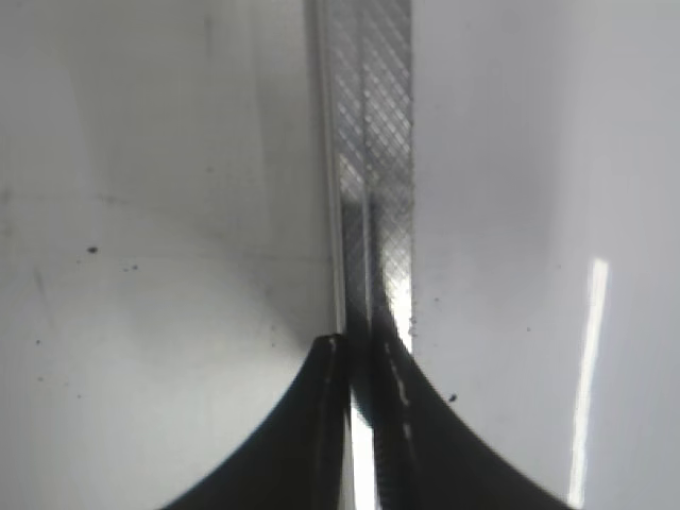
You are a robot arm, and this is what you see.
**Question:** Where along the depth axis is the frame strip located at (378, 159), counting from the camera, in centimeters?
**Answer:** The depth is 10.6 centimeters.

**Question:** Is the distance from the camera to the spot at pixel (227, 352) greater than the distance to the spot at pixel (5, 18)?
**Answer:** yes

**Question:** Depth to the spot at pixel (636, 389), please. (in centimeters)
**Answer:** The spot at pixel (636, 389) sits about 14.0 centimeters away.

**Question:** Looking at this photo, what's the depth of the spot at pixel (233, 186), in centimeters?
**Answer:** About 10.8 centimeters.

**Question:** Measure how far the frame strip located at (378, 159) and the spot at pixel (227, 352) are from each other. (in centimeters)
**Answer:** Just about 5.6 centimeters.

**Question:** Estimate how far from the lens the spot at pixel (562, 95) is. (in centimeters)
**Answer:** Looks like 11.2 centimeters.

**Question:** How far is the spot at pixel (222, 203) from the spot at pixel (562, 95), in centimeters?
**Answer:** That's roughly 7.6 centimeters.

